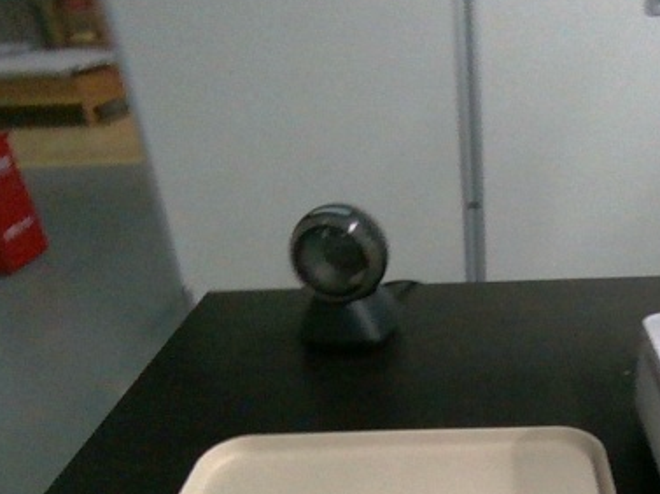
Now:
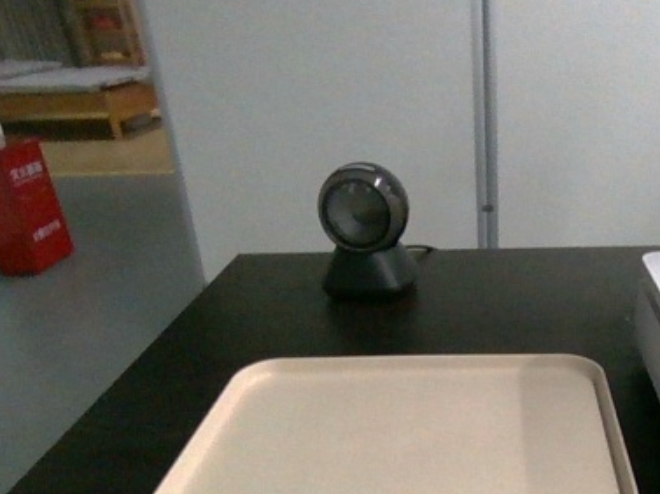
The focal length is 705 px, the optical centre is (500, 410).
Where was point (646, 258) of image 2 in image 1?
[648, 321]
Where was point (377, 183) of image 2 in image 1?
[352, 228]
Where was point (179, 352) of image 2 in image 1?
[141, 423]
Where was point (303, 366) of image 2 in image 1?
[275, 443]
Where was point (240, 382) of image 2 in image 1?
[206, 468]
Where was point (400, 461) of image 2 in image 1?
out of view
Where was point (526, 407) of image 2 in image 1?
out of view
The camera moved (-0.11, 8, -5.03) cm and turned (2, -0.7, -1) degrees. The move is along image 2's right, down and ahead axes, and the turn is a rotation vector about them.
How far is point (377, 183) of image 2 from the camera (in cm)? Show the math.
Same point in image 1: (352, 228)
Lens distortion: small
Without the rotation = (352, 228) rotated by (-2, 0.7, 1) degrees = (365, 252)
Parallax in y = 252 - 183 = 69 px
Pixels from centre = 252 - 410 = -158 px
Depth = (focal length · move down - pixels from centre · move ahead) / parallax = (705 · 8 - (-158) · (-5.03)) / 69 = (5640 - 794.74) / 69 = 4845.26 / 69 = 70.2 cm
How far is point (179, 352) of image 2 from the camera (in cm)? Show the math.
Same point in image 1: (141, 423)
Lens distortion: small
Without the rotation = (141, 423) rotated by (-2, 0.7, 1) degrees = (151, 441)
Parallax in y = 441 - 352 = 89 px
Pixels from centre = 441 - 410 = 31 px
Depth = (focal length · move down - pixels from centre · move ahead) / parallax = (705 · 8 - 31 · (-5.03)) / 89 = (5640 - (-155.93)) / 89 = 5795.93 / 89 = 65.1 cm
